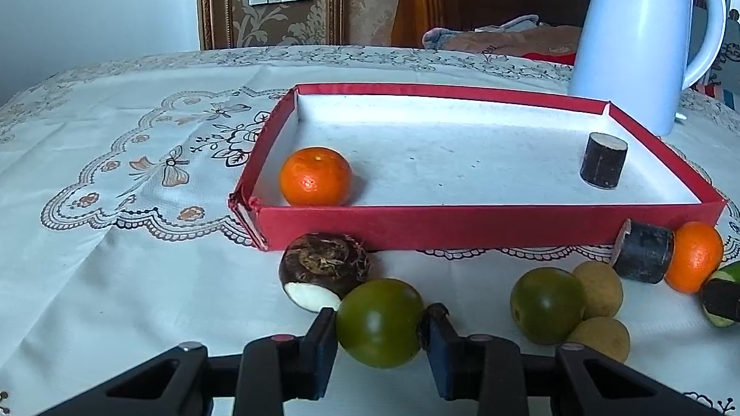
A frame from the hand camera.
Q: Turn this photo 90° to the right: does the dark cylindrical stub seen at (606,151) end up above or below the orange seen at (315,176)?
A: below
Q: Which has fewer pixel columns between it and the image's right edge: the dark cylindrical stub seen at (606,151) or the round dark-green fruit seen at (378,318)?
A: the dark cylindrical stub
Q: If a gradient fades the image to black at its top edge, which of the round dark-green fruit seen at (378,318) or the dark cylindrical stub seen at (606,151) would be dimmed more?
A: the dark cylindrical stub
